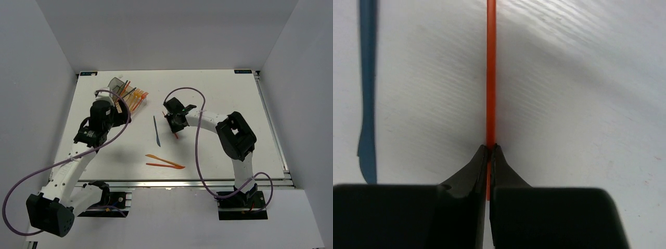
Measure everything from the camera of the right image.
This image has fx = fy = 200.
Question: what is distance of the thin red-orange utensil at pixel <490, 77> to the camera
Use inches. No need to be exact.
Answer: 5 in

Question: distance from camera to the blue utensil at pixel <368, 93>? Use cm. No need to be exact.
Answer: 14 cm

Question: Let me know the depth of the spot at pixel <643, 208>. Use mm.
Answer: 169 mm

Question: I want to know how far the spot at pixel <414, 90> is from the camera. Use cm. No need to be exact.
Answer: 13 cm

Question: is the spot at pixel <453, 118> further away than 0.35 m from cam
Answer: no

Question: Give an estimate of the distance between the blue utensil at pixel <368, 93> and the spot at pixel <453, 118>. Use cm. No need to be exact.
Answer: 6 cm

